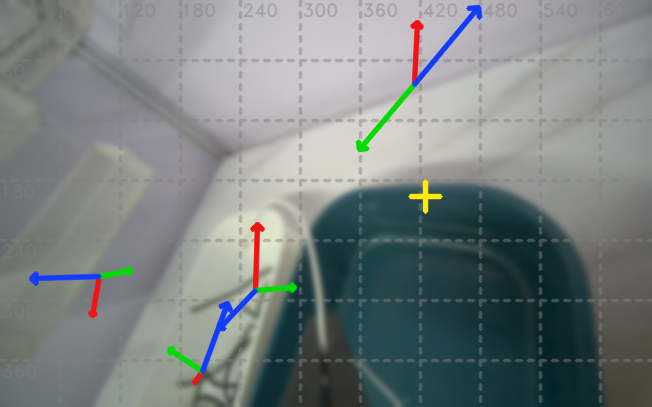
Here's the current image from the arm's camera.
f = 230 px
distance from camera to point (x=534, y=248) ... 11.9 cm
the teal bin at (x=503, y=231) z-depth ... 13.9 cm
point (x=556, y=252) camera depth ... 10.1 cm
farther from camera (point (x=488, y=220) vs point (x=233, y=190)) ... point (x=233, y=190)
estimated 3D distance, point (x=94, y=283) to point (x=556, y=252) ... 71.2 cm
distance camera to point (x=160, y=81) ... 51.2 cm
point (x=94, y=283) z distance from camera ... 48.1 cm
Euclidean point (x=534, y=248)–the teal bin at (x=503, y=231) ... 2.1 cm
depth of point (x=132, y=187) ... 42.1 cm
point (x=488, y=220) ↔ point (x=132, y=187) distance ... 53.3 cm
